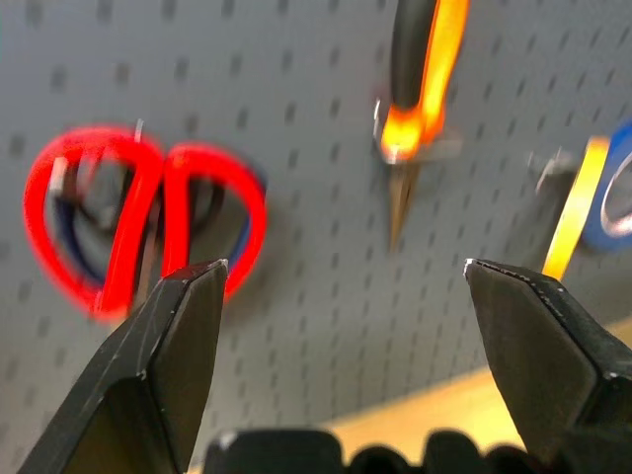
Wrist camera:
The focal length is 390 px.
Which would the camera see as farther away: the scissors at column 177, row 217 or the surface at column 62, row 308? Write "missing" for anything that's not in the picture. surface at column 62, row 308
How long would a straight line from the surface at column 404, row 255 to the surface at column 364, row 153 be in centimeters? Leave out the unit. 8.4
